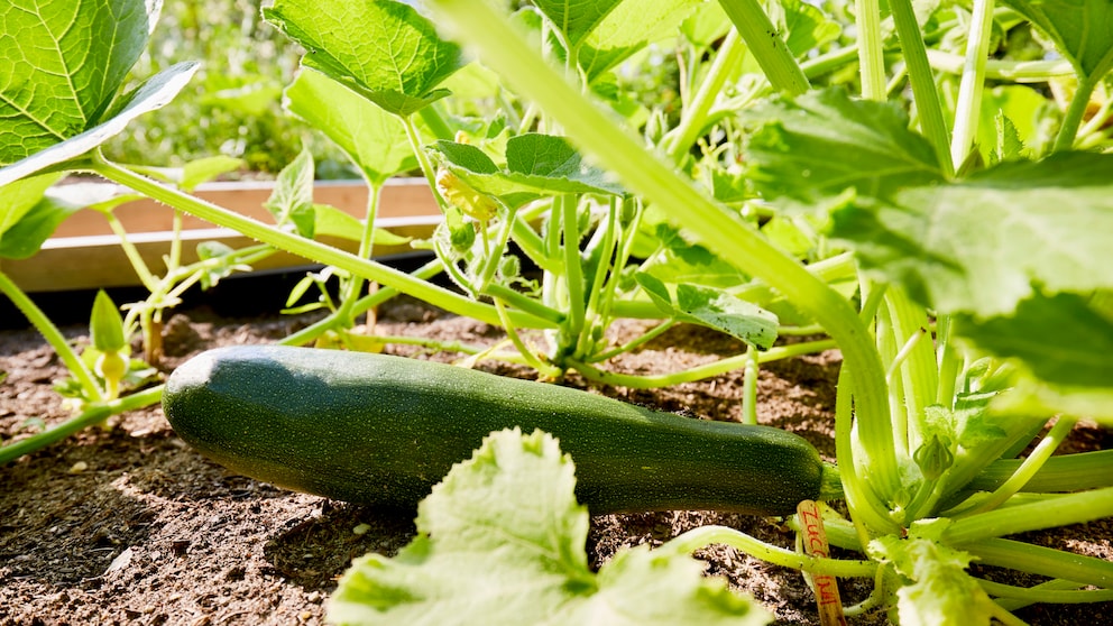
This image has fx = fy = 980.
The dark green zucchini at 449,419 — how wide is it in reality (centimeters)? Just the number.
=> 6.1
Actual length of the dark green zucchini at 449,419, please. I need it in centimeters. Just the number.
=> 27.4
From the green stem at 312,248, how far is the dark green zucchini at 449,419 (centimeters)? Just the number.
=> 9.6
